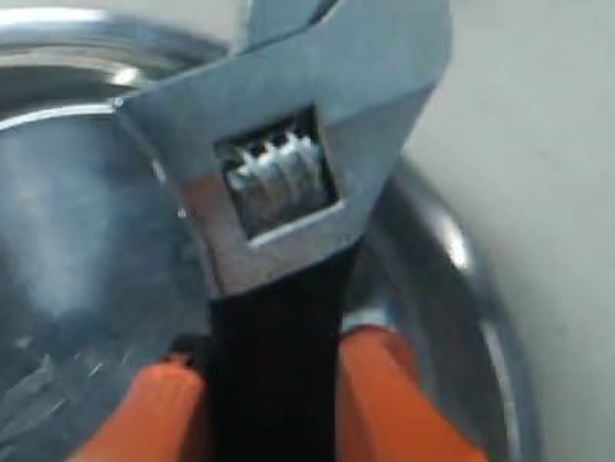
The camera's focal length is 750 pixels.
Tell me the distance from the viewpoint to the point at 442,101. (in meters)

About 0.220 m.

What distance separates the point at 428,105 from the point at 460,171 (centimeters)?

It's about 2.1 cm.

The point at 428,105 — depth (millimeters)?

221 mm or so.

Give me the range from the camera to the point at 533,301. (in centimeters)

It's about 22.4 cm away.

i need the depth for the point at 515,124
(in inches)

The depth is 8.6 in.

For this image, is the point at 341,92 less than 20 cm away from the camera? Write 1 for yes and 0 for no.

1

